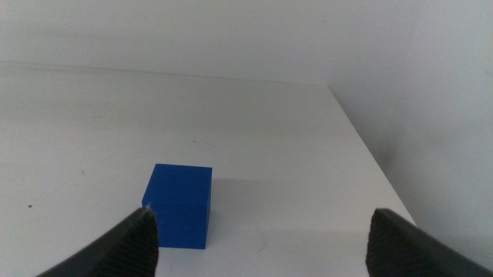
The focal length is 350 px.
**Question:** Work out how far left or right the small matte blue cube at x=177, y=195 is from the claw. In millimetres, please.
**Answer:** Left 60 mm

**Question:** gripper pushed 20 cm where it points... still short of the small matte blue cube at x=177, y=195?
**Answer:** No

